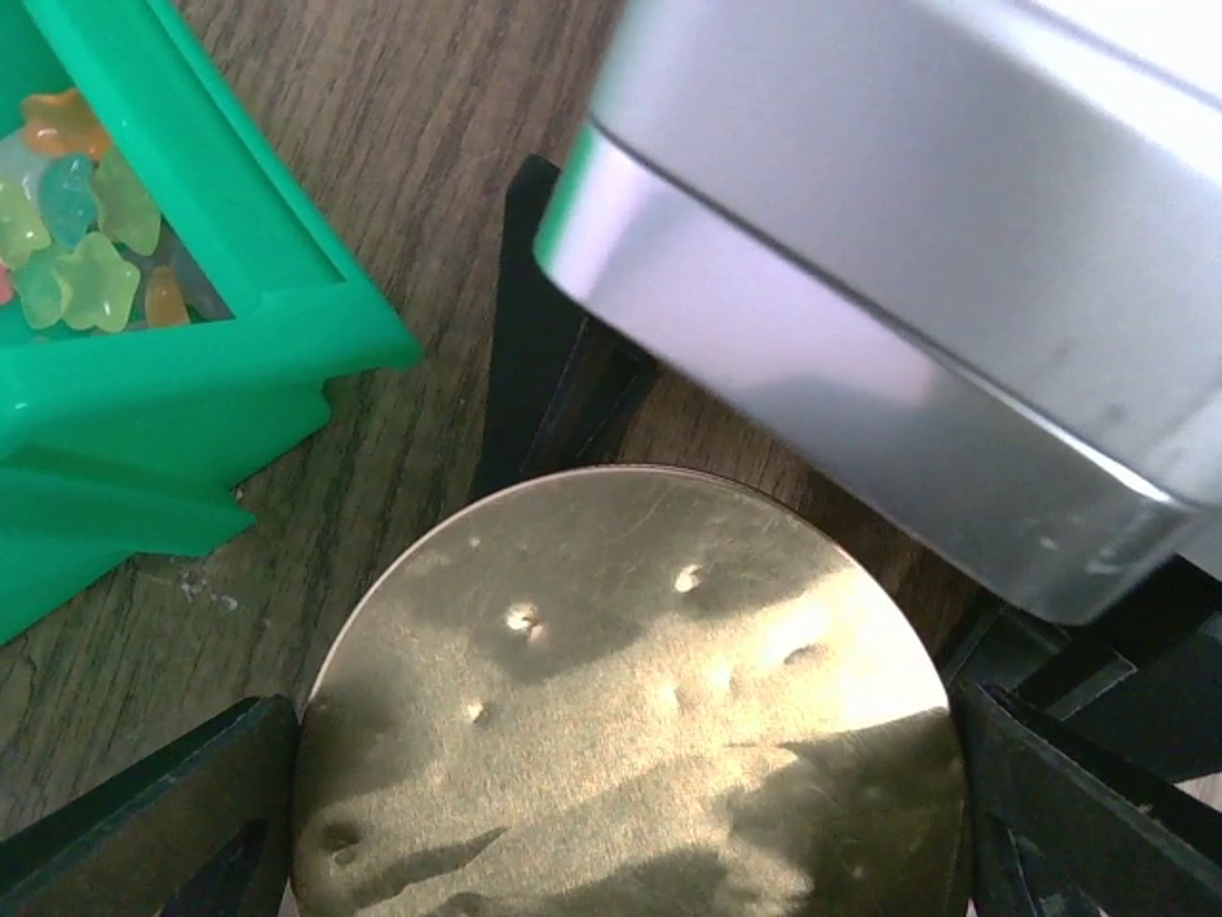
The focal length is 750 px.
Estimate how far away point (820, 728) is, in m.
0.088
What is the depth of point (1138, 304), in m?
0.032
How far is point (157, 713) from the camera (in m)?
0.157
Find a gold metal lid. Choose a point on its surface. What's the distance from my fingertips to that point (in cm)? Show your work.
Where the fingertips would meet: at (623, 737), depth ≈ 9.5 cm
Gold metal lid: at (621, 696), depth ≈ 9.0 cm
Ahead = object depth - fingertip depth = 9.0 - 9.5 = -0.5 cm
Right of the fingertips ≈ 0.0 cm
Down from the fingertips ≈ -0.7 cm
Distance = sqrt(ahead^2 + right^2 + down^2) = sqrt((-0.5)^2 + 0.0^2 + (-0.7)^2) = 0.9 cm
